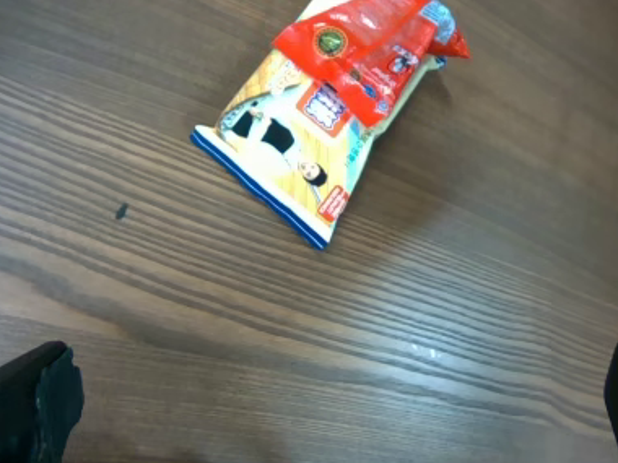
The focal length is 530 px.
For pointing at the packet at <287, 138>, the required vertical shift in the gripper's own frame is down.
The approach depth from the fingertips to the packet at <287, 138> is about 31.3cm.
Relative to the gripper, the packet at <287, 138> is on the left.
